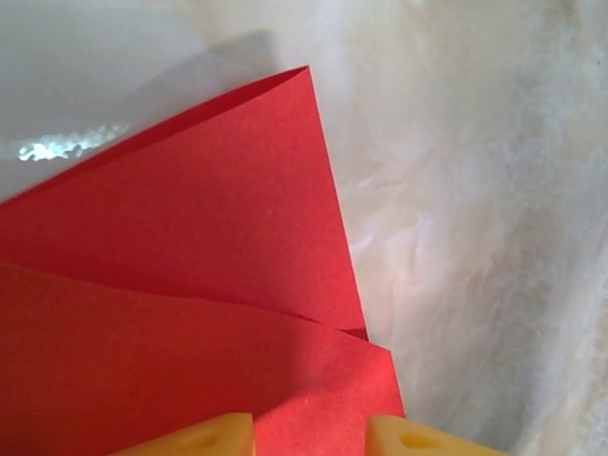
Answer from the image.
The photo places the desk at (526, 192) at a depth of 16.2cm.
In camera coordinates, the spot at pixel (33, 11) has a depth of 5.9cm.
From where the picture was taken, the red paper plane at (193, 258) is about 7.9cm away.
